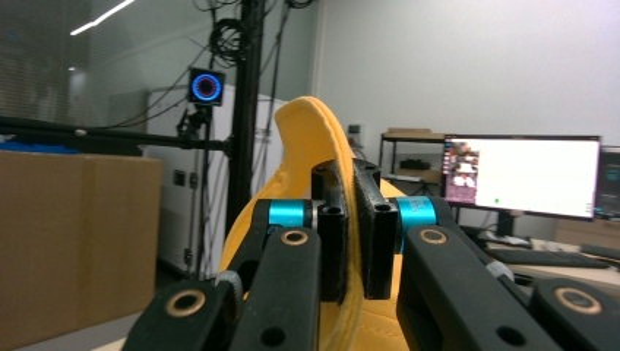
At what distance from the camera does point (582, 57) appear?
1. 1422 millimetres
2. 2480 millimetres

2

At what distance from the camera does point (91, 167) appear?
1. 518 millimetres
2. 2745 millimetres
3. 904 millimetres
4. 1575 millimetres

4

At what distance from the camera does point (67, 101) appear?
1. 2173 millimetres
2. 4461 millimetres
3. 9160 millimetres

1

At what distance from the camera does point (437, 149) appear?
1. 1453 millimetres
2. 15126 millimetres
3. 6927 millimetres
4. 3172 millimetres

4

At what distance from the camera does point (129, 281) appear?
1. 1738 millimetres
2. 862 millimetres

1

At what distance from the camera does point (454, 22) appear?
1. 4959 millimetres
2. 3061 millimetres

2

